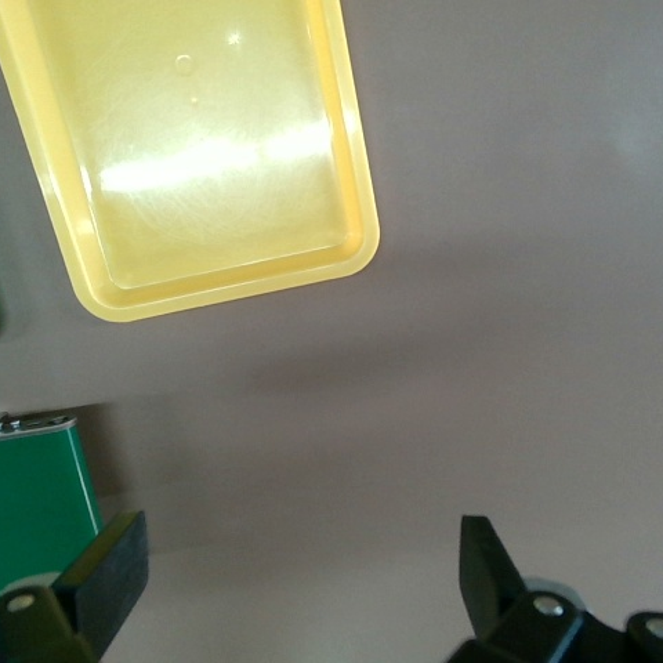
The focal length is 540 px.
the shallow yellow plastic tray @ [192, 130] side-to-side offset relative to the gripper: 11.6 centimetres left.
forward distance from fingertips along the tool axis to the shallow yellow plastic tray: 31.6 centimetres.
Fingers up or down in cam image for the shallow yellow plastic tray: Up.
